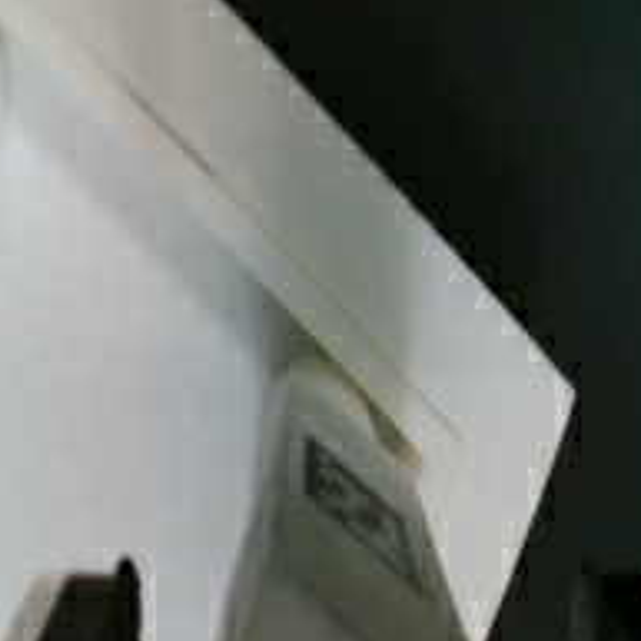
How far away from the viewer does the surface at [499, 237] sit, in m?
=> 0.148 m
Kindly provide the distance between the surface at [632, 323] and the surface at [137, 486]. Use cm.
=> 14.3 cm
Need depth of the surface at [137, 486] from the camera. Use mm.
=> 146 mm
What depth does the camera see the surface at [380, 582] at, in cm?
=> 7.0 cm
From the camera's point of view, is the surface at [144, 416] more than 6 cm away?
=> Yep
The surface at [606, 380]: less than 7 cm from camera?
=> Nope
